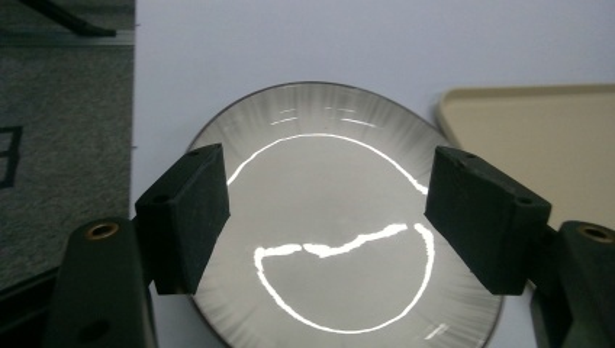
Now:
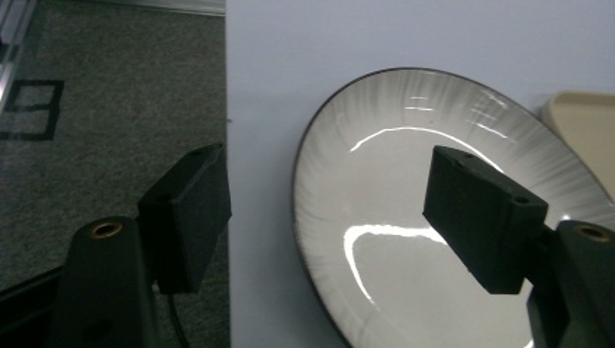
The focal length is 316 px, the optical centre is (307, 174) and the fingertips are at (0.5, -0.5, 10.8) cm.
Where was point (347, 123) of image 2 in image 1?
[239, 138]
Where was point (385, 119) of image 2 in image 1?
[279, 130]
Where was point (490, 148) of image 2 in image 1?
[383, 146]
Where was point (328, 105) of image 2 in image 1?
[213, 124]
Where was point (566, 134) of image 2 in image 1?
[456, 127]
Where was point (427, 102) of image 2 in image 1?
[319, 110]
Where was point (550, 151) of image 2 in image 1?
[430, 143]
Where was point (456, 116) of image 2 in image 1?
[348, 120]
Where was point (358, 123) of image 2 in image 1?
[252, 137]
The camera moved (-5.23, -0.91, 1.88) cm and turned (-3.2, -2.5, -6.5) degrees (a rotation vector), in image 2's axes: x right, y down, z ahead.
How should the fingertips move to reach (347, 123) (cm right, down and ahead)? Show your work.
Match in image 1: (239, 138)
Lens distortion: small
Without the rotation = (239, 138) rotated by (3.2, 2.5, 6.5) degrees = (258, 114)
Shift in x = 258 - 347 = -89 px
Pixels from centre = 258 - 307 = -49 px
Depth = (focal length × move right - pixels from centre × move ahead) / shift = (316 × (-5.23) - (-49) × 1.88) / (-89) = (-1652.68 - (-92.12)) / (-89) = -1560.56 / (-89) = 17.5 cm
Right of the camera = (x - centre x) × depth / focal length = (347 - 307) × 17.5 / 316 = 2.2 cm
Down from the camera = (y - centre y) × depth / focal length = (123 - 174) × 17.5 / 316 = -2.8 cm
From the fingertips = (right, down, depth) - fingertips = (2.2, -2.8, 17.5) - (0.5, -0.5, 10.8) = (1.7, -2.3, 6.7) cm
If I closed now, would that point be between the fingertips? no
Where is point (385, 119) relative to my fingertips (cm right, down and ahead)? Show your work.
Match in image 1: (279, 130)
Lens distortion: small
Without the rotation = (279, 130) rotated by (3.2, 2.5, 6.5) degrees = (299, 110)
Shift in x = 299 - 385 = -86 px
Pixels from centre = 299 - 307 = -8 px
Depth = (focal length × move right - pixels from centre × move ahead) / shift = (316 × (-5.23) - (-8) × 1.88) / (-86) = (-1652.68 - (-15.04)) / (-86) = -1637.64 / (-86) = 19.0 cm
Right of the camera = (x - centre x) × depth / focal length = (385 - 307) × 19.0 / 316 = 4.7 cm
Down from the camera = (y - centre y) × depth / focal length = (119 - 174) × 19.0 / 316 = -3.3 cm
From the fingertips = (right, down, depth) - fingertips = (4.7, -3.3, 19.0) - (0.5, -0.5, 10.8) = (4.2, -2.8, 8.2) cm
If I closed now, would that point be between the fingertips? no
